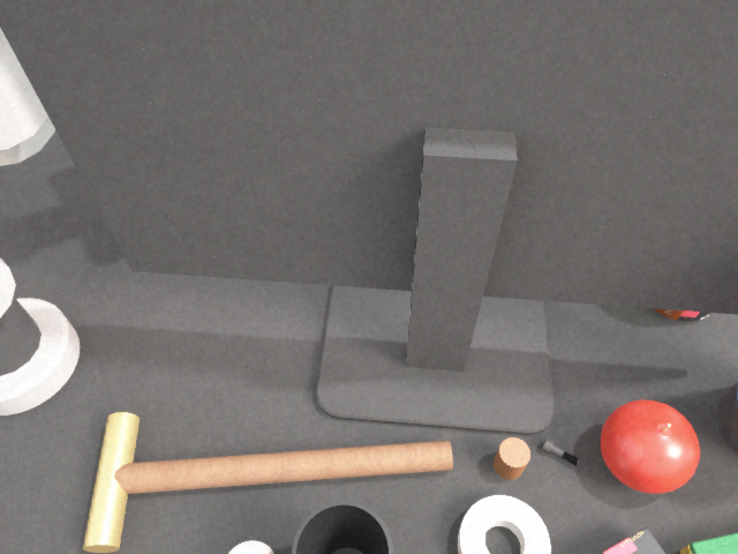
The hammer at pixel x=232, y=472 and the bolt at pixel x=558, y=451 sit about 28.1 cm from each other.
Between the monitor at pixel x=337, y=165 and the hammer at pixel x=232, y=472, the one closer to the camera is the monitor.
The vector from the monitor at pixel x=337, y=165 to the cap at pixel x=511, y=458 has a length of 28.2 cm.
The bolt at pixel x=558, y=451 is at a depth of 53.5 cm.
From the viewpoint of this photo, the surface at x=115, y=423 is 53.7 cm away.
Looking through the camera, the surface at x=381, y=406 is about 56.1 cm away.
